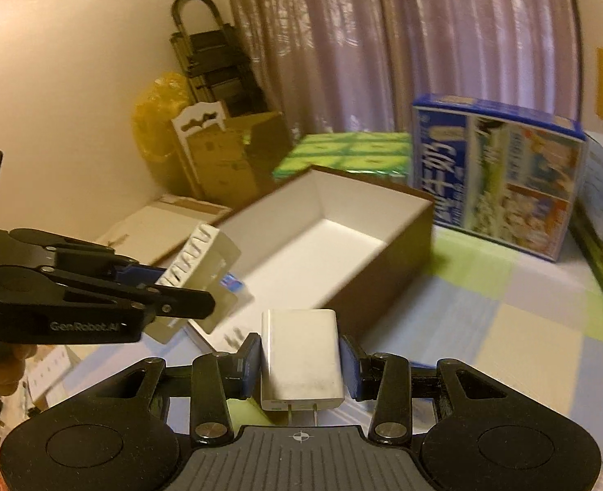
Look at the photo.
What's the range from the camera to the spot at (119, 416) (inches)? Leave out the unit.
2.1
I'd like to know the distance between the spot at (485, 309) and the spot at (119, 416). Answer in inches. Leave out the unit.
17.1
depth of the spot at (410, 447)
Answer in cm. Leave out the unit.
5.1
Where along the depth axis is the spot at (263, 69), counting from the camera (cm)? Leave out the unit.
175.9
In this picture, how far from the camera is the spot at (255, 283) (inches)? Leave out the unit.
19.8
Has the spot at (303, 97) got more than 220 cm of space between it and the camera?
nope
